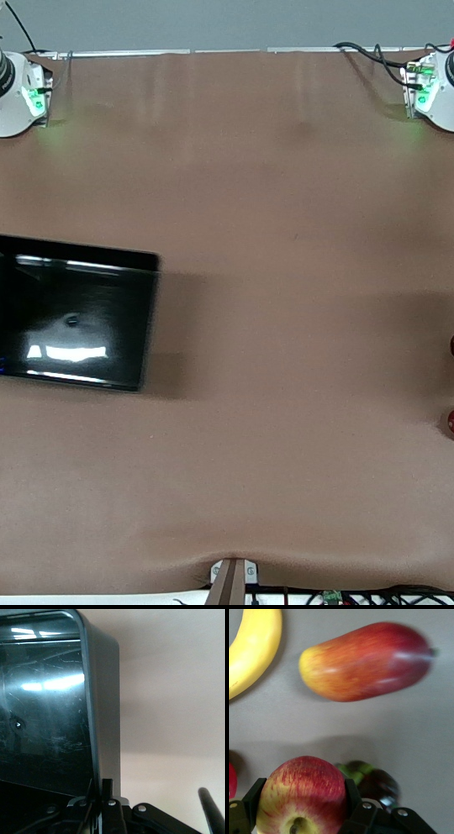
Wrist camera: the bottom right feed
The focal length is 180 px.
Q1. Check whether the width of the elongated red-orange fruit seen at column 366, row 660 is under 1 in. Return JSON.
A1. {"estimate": false}

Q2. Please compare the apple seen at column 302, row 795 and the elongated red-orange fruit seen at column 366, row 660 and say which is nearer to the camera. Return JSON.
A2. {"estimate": "apple"}

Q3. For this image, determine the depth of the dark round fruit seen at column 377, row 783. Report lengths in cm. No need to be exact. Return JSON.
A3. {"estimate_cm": 19}

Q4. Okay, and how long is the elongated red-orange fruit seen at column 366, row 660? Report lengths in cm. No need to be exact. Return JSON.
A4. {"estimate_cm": 11}

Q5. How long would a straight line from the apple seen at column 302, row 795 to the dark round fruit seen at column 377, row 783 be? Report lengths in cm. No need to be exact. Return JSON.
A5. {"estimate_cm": 11}

